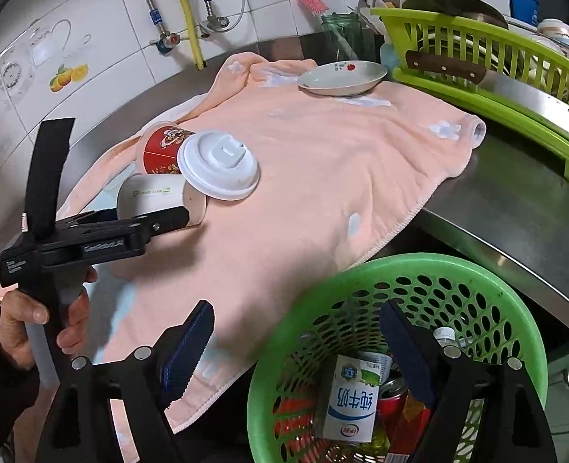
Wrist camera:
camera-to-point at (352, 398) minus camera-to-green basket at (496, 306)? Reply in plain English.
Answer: It's 6.3 centimeters farther away.
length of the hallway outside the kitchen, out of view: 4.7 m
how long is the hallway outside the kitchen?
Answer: The hallway is 4.7 m long.
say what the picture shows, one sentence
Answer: A wrist or gripper camera view of a kitchen counter with a peach towel on it, a few containers and a plate on the towel, and a green basket of packaged items in front.
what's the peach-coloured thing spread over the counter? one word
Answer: Towel
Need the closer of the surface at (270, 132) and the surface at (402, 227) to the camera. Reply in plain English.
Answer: The surface at (402, 227), I think.
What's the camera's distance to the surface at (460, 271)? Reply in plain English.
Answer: Roughly 18.8 centimeters.
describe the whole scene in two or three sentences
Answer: It's a kitchen work area with a metal counter, a tiled wall and gas taps at the back. A peach towel covers much of the counter, with some cups or cans and a light-coloured plate on it. A round green basket with packages inside is at the front, a green rack is at the upper right, and a hand holding a black device is on the left.
